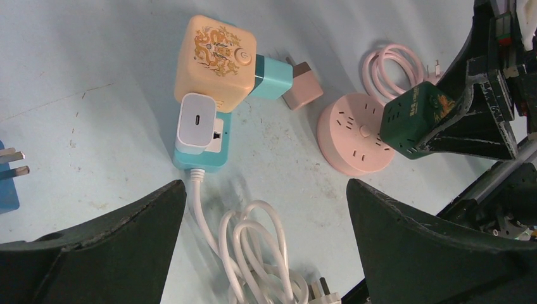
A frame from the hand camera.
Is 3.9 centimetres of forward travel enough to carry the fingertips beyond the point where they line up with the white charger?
no
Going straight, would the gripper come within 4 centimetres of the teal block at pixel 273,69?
yes
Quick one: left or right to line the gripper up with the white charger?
left
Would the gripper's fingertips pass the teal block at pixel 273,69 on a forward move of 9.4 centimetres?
no
